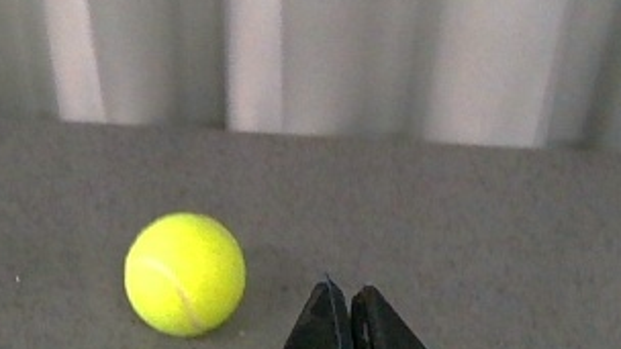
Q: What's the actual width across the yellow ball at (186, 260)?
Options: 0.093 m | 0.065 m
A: 0.065 m
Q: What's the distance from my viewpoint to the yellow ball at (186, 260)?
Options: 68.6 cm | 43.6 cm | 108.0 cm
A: 43.6 cm
